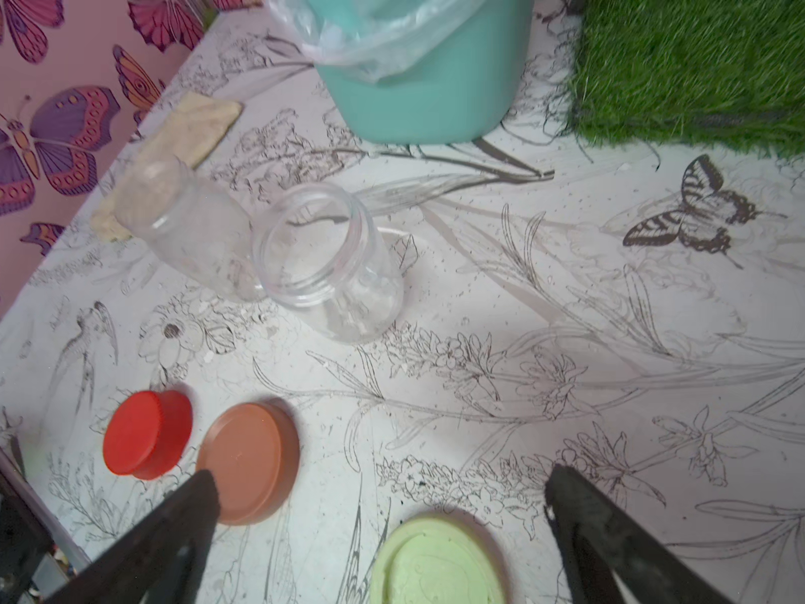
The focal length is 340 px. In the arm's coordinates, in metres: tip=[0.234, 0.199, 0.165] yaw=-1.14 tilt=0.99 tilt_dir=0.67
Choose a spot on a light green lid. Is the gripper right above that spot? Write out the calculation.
Light green lid: at (432, 567)
Where the gripper would land: (462, 489)
Gap right in the picture ≈ -0.022 m
Gap up in the picture ≈ -0.039 m
Picture right, in the arm's axes = (cos(yaw), sin(yaw)) = (cos(-1.14), sin(-1.14)) = (0.418, -0.909)
Picture up, in the arm's axes = (-sin(yaw), cos(yaw)) = (0.909, 0.418)
Move = gap right * picture right + gap up * picture up = -0.022 * (0.418, -0.909) + (-0.039) * (0.909, 0.418) = (-0.045, 0.004) m
New position = tip + move = (0.234, 0.199) + (-0.045, 0.004) = (0.189, 0.203) m
Distance to move = sqrt((-0.045)^2 + 0.004^2) = 0.045 m
Lined up (within 0.02 m)? 0.045 >= 0.02, so no
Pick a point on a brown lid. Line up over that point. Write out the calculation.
Brown lid: at (251, 443)
Where the gripper would land: (462, 489)
Gap right in the picture ≈ -0.156 m
Gap up in the picture ≈ 0.029 m
Picture right, in the arm's axes = (cos(yaw), sin(yaw)) = (cos(-1.14), sin(-1.14)) = (0.418, -0.909)
Picture up, in the arm's axes = (-sin(yaw), cos(yaw)) = (0.909, 0.418)
Move = gap right * picture right + gap up * picture up = -0.156 * (0.418, -0.909) + 0.029 * (0.909, 0.418) = (-0.039, 0.154) m
New position = tip + move = (0.234, 0.199) + (-0.039, 0.154) = (0.195, 0.353) m
Distance to move = sqrt((-0.039)^2 + 0.154^2) = 0.159 m
Lined up before moving (within 0.02 m)? 0.159 >= 0.02, so no
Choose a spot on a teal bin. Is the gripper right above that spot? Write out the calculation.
Teal bin: at (446, 101)
Where the gripper would land: (462, 489)
Gap right in the picture ≈ 0.023 m (as if seen from straight overhead; perspective puts the point's pixel left of the landing spot)
Gap up in the picture ≈ 0.268 m
Picture right, in the arm's axes = (cos(yaw), sin(yaw)) = (cos(-1.14), sin(-1.14)) = (0.418, -0.909)
Picture up, in the arm's axes = (-sin(yaw), cos(yaw)) = (0.909, 0.418)
Move = gap right * picture right + gap up * picture up = 0.023 * (0.418, -0.909) + 0.268 * (0.909, 0.418) = (0.253, 0.091) m
New position = tip + move = (0.234, 0.199) + (0.253, 0.091) = (0.487, 0.290) m
Distance to move = sqrt(0.253^2 + 0.091^2) = 0.269 m
Lined up (within 0.02 m)? 0.269 >= 0.02, so no
